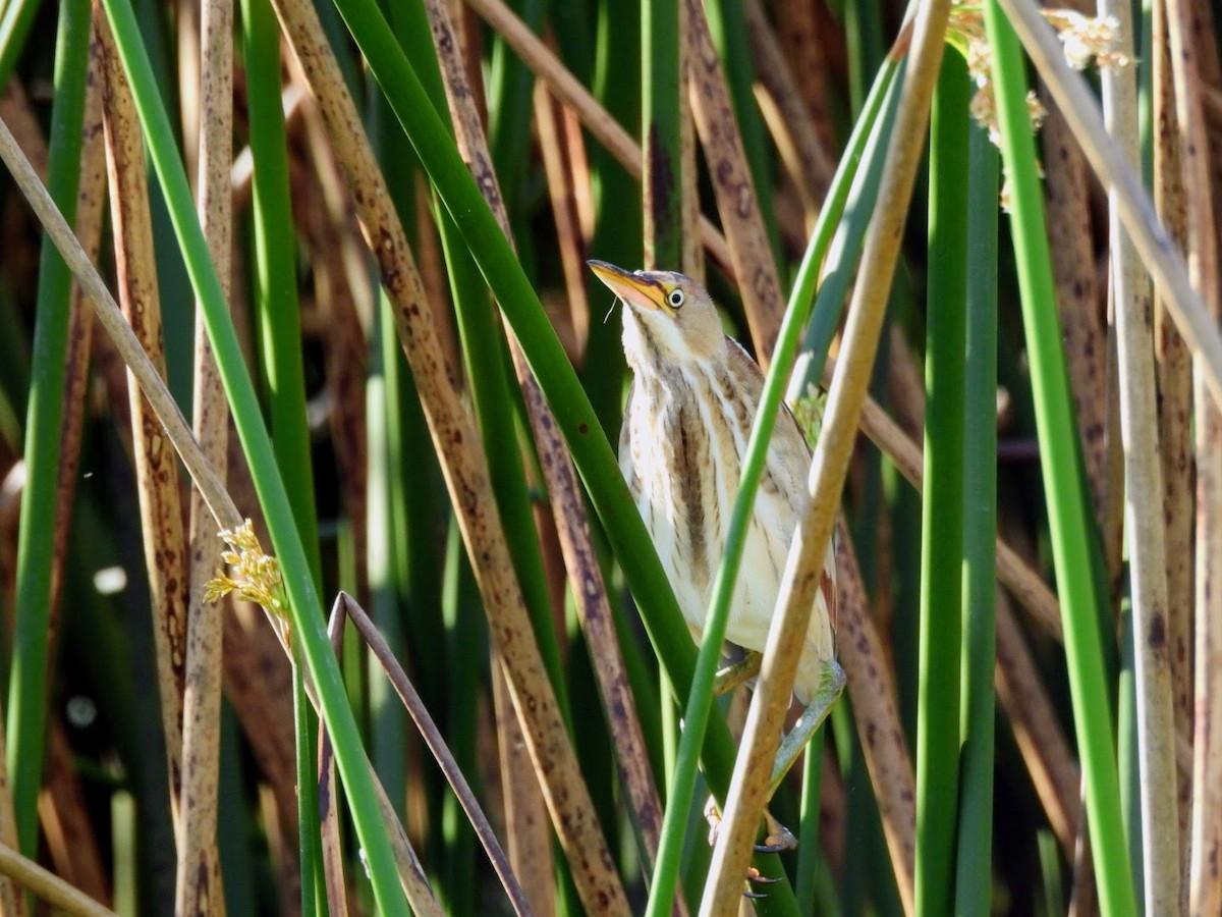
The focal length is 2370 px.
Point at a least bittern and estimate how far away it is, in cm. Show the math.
Pixel: (707, 476)
Edges: (643, 270), (789, 843)
Span in pixels = sqrt((789 - 643)^2 + (843 - 270)^2) = 591 px
True span: about 24.5 cm
Distance = focal length * true span / span in pixels = 2370 * 24.5 / 591 = 98.2 cm
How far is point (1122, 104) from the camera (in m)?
0.726
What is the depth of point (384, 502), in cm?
100.0
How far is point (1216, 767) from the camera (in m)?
0.797
